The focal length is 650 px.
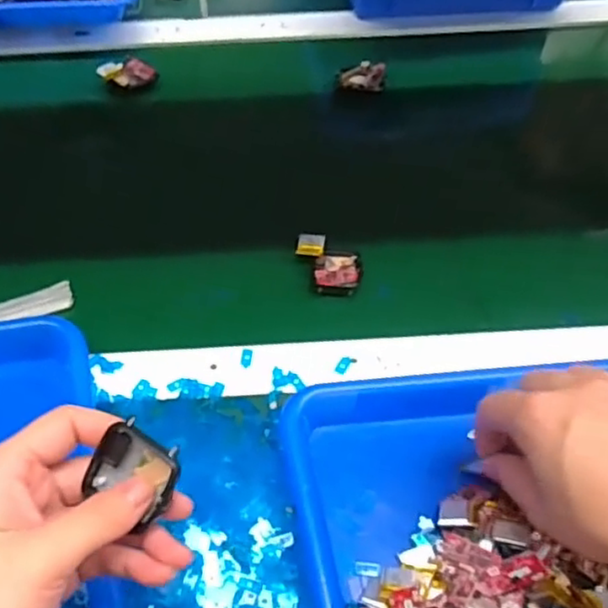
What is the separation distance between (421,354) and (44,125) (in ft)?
1.418

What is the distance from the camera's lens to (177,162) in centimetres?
71.0

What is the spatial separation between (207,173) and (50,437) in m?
0.501

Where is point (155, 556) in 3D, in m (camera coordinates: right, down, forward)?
(-0.063, 0.108, 0.259)

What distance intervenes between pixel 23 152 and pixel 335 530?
486 mm

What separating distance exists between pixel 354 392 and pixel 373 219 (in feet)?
1.191

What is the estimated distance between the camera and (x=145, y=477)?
267 mm

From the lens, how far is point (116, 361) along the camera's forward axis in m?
0.442

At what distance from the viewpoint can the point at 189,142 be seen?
70.8 cm

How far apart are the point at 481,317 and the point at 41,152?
44.3cm

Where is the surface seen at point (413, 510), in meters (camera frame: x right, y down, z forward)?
(0.064, 0.128, 0.400)

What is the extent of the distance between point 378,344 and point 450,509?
134 millimetres

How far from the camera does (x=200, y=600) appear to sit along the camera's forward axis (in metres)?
0.342

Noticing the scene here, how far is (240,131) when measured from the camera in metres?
0.717

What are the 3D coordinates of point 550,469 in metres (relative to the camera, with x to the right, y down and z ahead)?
(0.111, 0.081, 0.322)

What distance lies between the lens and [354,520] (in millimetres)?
389

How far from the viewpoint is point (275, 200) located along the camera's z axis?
0.739 meters

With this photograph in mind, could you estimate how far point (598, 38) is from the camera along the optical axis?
1.230 metres
